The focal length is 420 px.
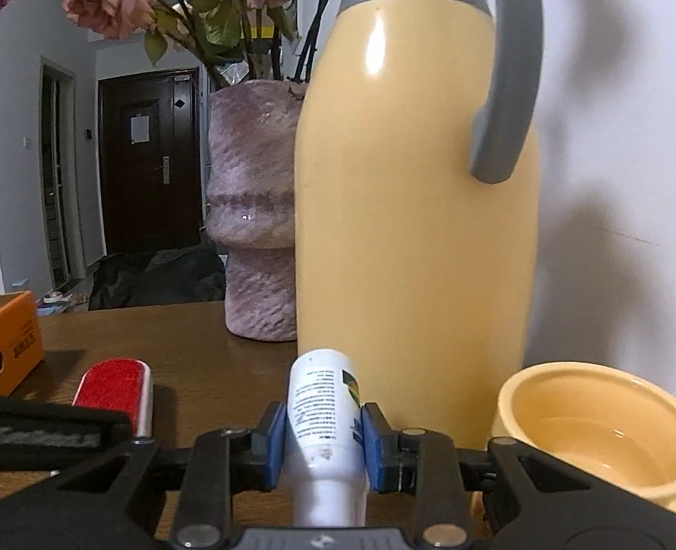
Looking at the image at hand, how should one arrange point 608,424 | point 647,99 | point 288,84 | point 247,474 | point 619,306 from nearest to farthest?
point 247,474, point 608,424, point 647,99, point 619,306, point 288,84

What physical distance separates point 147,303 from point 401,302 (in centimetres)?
138.5

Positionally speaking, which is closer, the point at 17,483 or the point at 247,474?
the point at 247,474

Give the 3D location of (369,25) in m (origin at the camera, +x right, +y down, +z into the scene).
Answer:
(0.016, -0.122, 0.179)

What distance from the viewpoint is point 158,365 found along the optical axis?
1.138ft

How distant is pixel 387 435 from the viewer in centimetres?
10.1

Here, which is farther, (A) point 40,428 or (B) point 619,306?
(B) point 619,306

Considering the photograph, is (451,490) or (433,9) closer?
(451,490)

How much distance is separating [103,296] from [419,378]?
4.582 ft

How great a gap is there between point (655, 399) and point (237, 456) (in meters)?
0.181

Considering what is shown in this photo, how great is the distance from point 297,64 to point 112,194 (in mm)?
4627

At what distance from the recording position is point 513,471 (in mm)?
73

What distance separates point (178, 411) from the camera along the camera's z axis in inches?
10.80

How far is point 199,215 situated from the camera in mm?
4506

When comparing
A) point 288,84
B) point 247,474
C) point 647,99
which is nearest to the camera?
point 247,474

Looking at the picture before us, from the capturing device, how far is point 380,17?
17.6cm

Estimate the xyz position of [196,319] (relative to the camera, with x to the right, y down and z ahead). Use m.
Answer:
(-0.162, 0.049, 0.461)

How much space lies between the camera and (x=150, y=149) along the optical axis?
13.740 feet

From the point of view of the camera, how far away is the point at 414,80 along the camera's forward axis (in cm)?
16.8

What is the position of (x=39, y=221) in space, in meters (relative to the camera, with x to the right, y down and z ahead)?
(-2.412, -0.498, 2.776)

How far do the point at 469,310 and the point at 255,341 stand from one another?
0.848ft

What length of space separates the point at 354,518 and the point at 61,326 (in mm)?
476

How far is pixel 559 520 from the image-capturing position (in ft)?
0.173
